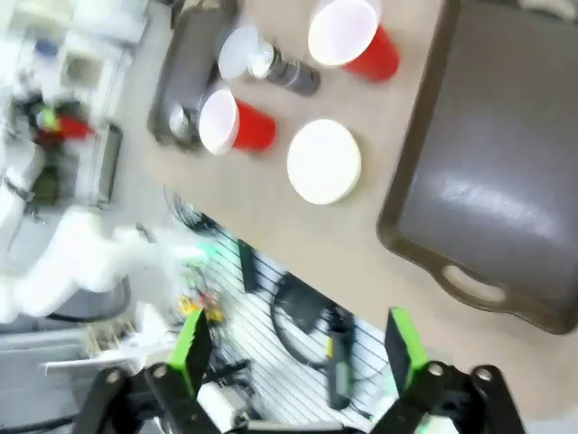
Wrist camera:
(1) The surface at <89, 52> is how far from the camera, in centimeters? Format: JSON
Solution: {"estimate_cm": 311.6}
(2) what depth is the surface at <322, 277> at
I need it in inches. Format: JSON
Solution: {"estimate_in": 19.9}
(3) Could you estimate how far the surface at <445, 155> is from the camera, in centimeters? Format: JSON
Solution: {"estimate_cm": 37.2}
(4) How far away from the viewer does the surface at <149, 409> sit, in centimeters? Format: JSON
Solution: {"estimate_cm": 9.1}
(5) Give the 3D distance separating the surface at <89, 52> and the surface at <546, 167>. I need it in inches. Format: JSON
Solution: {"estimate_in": 174.8}
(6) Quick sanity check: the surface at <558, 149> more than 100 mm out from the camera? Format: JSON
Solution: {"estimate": true}
